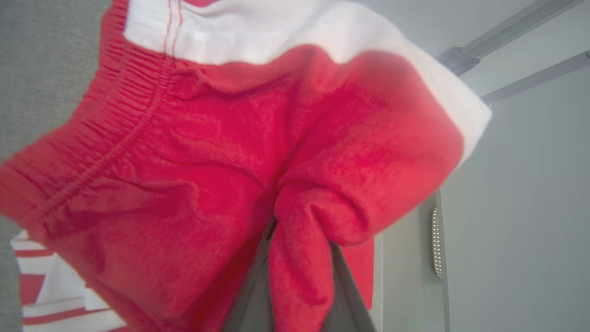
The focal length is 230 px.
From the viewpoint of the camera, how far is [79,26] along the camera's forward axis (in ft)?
0.480

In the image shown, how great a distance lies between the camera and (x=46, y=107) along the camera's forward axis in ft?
0.420

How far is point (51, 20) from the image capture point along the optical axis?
14.0cm

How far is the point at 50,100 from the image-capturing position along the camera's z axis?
0.130 metres

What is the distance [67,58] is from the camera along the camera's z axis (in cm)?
13.9

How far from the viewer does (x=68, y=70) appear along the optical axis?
0.137 m

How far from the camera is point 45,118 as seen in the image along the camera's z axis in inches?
4.99
